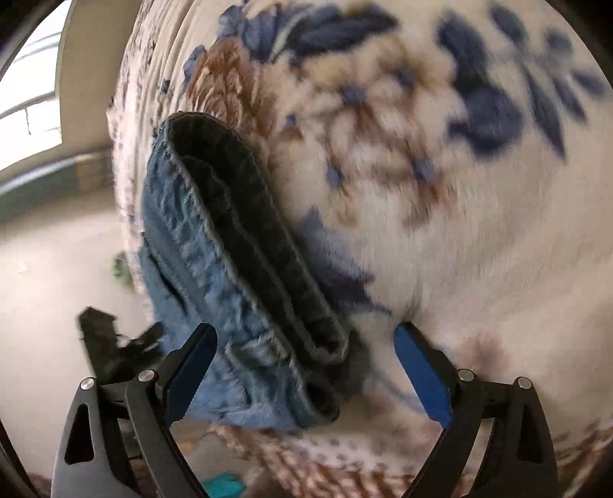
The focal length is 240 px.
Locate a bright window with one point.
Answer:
[27,96]

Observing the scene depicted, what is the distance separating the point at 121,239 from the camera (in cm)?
175.9

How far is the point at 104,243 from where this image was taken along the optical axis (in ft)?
5.390

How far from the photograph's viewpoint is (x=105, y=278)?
5.392 feet
